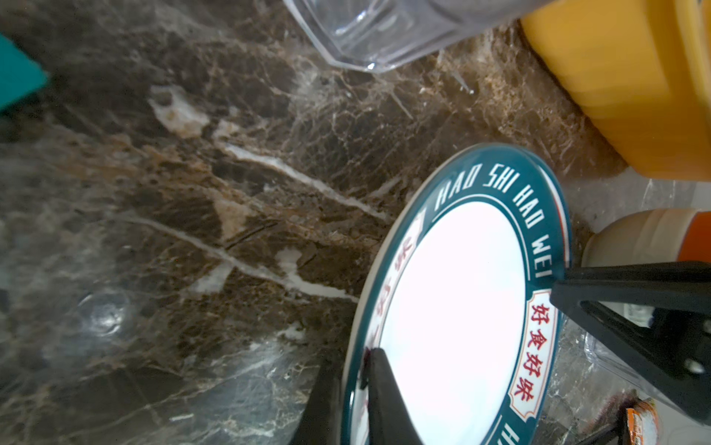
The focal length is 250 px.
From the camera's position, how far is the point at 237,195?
0.315ft

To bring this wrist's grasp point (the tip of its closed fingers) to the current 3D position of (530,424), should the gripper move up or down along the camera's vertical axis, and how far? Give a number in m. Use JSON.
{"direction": "down", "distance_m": 0.089}

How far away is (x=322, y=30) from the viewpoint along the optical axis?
102 mm

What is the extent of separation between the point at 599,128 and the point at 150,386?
0.341 m

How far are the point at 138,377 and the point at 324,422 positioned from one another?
0.244ft

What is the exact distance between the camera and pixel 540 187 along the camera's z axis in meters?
0.158

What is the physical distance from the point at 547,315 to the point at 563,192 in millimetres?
105

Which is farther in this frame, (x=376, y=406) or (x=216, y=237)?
(x=216, y=237)

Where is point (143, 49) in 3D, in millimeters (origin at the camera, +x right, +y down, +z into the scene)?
(-65, -50, 78)

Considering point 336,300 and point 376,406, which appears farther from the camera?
point 336,300

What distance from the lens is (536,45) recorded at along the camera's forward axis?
6.17 inches

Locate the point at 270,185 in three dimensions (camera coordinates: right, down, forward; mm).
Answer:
(-33, -14, 101)

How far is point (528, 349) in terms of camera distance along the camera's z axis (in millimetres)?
194

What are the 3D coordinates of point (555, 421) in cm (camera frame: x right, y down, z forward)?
(24.0, 21.8, 29.2)

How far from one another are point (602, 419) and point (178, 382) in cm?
59.4

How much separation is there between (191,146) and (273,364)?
0.297 ft

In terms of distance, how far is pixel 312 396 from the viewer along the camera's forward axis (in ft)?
0.231

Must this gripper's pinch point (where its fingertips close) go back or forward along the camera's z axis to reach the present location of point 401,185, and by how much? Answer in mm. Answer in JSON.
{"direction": "forward", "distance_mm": 40}

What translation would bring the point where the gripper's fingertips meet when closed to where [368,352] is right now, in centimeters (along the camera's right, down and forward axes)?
(0.7, -0.7, -0.4)

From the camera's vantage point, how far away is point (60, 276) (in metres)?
0.076

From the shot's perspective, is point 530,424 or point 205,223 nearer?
point 205,223

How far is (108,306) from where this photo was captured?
8.2cm

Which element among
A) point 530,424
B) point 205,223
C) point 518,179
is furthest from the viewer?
point 530,424

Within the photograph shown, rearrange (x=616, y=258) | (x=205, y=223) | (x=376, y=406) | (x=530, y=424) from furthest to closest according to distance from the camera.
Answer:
(x=616, y=258) > (x=530, y=424) > (x=205, y=223) > (x=376, y=406)

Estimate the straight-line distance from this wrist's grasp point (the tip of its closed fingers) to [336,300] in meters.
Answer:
0.034

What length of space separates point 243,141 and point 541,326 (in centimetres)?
23.7

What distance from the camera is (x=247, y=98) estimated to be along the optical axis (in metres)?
0.093
